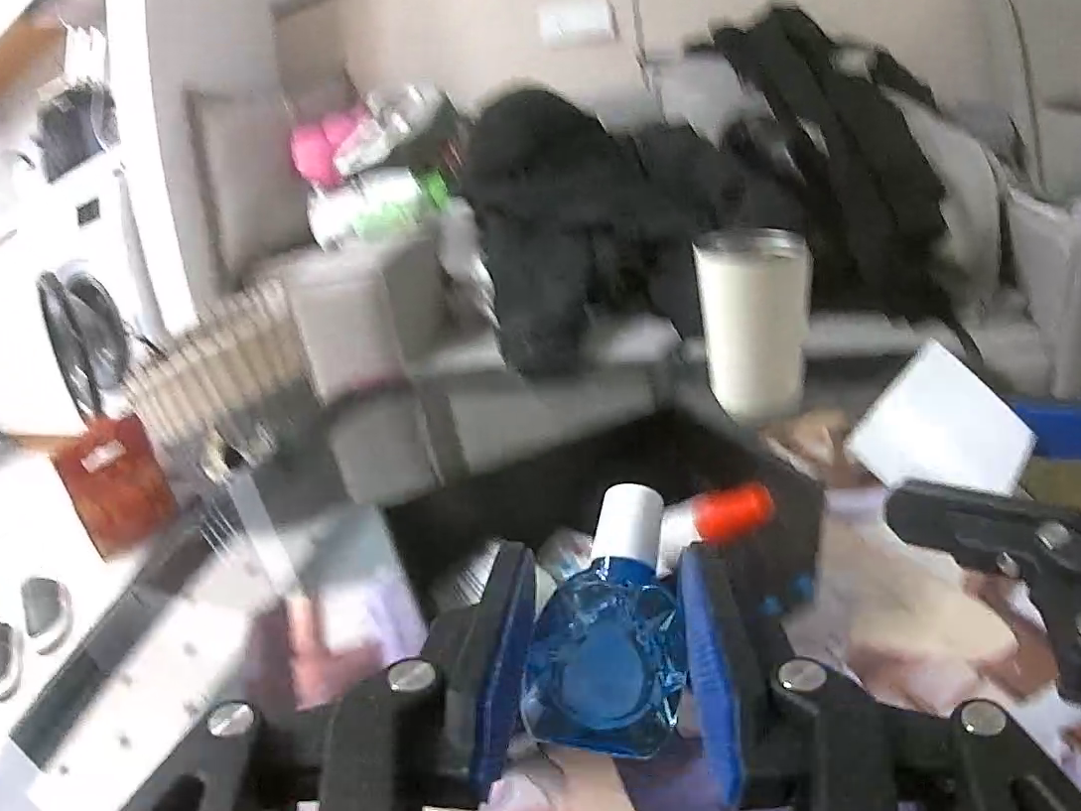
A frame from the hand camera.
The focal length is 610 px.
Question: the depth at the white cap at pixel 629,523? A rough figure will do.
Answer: 125 millimetres

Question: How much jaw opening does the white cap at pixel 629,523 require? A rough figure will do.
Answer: 13 millimetres

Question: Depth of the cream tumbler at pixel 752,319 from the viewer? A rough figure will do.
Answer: 432 millimetres

